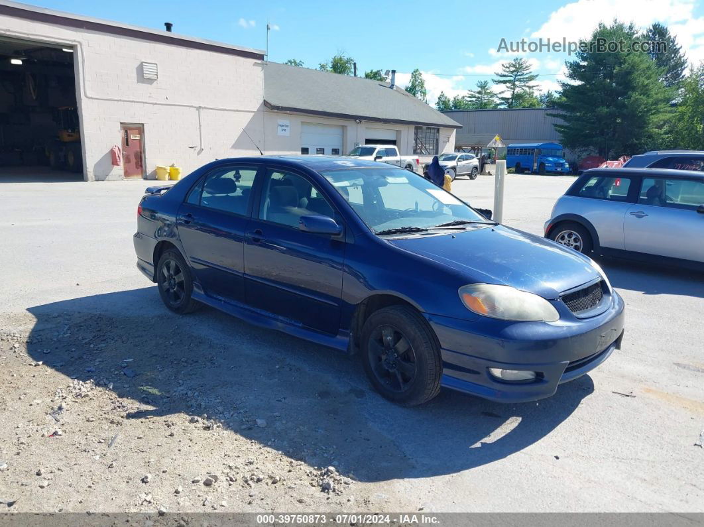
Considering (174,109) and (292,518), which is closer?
(292,518)

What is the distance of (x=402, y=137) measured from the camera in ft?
127

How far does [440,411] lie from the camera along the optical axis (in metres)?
3.84

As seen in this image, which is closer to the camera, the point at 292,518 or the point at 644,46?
the point at 292,518

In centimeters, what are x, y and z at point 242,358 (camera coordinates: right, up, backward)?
(-94, -82, -465)

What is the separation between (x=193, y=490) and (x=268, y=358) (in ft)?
5.86

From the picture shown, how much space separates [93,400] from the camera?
153 inches

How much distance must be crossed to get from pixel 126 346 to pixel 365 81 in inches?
1527

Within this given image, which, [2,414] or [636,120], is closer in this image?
[2,414]

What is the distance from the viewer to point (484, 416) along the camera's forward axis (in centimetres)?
379

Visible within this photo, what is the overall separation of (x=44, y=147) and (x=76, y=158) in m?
7.44

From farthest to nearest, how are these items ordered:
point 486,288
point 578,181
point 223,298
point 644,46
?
1. point 644,46
2. point 578,181
3. point 223,298
4. point 486,288

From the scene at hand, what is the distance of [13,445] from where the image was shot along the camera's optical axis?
3301 millimetres

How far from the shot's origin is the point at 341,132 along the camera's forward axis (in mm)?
33844

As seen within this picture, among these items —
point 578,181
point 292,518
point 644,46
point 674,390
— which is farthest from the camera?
point 644,46

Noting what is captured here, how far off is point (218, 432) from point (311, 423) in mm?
607

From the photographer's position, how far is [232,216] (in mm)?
5000

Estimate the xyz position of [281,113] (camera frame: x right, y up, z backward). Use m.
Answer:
(-3.89, 8.30, -29.67)

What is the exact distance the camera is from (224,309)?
5.04 metres

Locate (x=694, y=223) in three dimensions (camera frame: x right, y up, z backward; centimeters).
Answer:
(474, 56, -744)

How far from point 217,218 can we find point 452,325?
268cm

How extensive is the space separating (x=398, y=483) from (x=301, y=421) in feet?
2.89

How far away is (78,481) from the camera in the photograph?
117 inches
